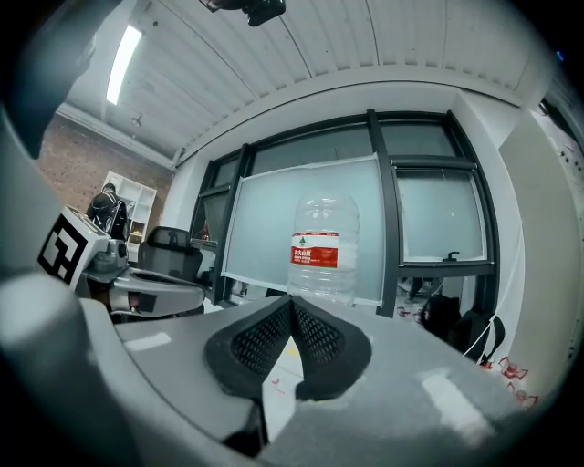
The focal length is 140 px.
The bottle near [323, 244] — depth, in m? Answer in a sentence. The bottle near [323, 244] appears at a camera distance of 0.38 m.
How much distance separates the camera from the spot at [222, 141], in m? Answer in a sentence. The z-distance from the camera to the spot at [222, 141] is 1.71 m.
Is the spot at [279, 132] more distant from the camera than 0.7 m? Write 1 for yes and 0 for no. 1
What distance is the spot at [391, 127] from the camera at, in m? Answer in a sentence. From the viewpoint of this photo, the spot at [391, 127] is 1.04 m away.
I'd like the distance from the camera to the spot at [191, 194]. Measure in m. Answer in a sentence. The spot at [191, 194] appears at a camera distance of 1.88 m.
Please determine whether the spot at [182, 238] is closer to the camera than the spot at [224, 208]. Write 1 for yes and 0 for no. 1
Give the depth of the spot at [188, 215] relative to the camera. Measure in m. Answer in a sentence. In camera coordinates, the spot at [188, 215] has a depth of 1.85 m.
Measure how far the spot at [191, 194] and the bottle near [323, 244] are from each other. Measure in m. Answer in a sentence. The vector from the spot at [191, 194] to the bottle near [323, 244] has a length of 2.34 m.
